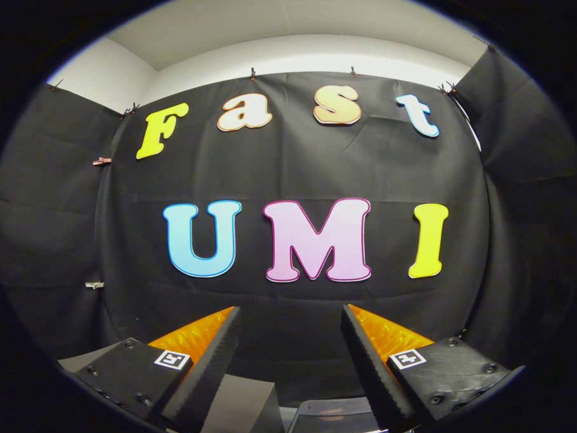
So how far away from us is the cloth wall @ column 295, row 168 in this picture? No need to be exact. 74 cm or so.
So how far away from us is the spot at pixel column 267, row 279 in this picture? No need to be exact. 71 cm or so.
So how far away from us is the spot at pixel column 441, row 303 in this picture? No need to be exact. 65 cm or so.
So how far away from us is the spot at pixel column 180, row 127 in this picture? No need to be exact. 84 cm or so.
